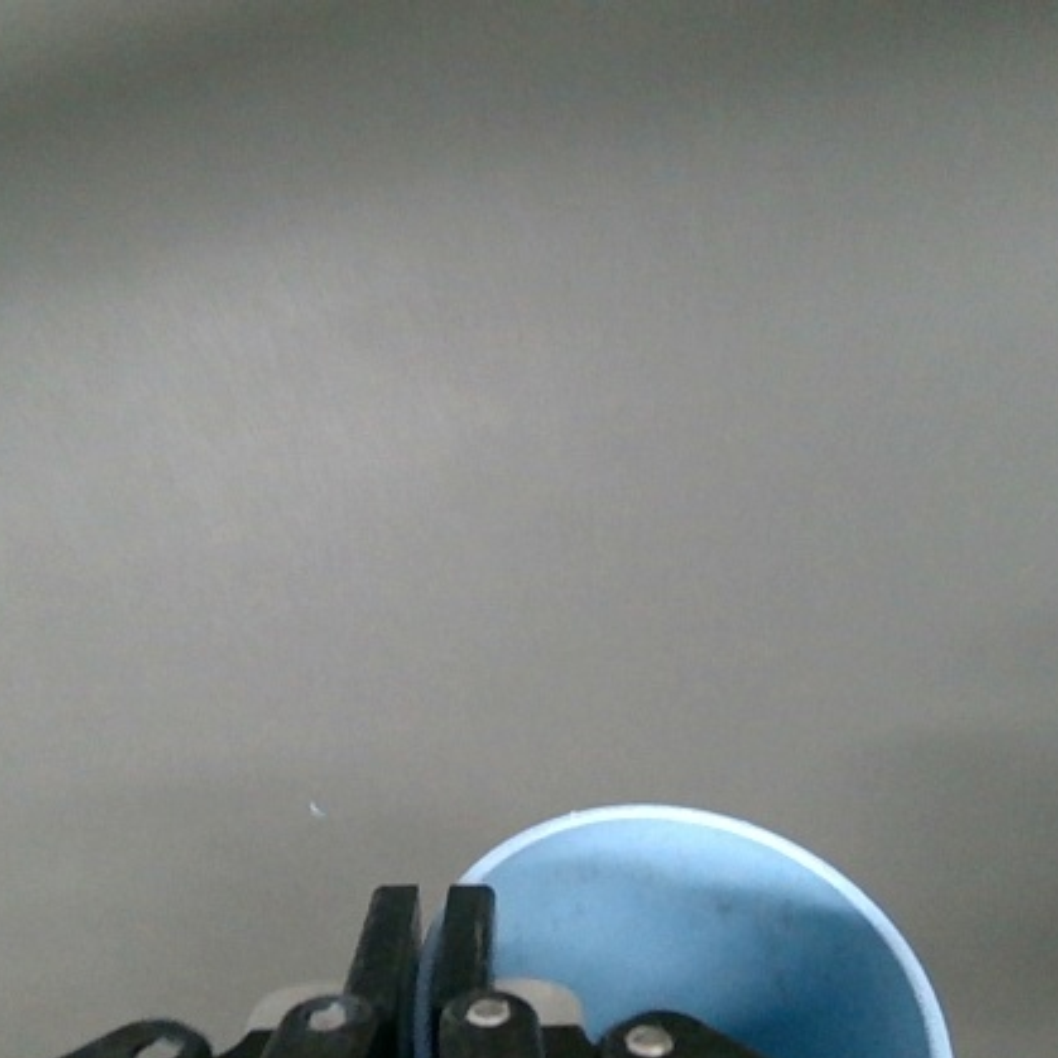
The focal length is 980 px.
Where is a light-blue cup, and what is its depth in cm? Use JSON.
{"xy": [708, 973], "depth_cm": 18.1}
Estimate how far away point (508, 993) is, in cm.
12.7
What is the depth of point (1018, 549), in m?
0.389
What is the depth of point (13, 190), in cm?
47.4
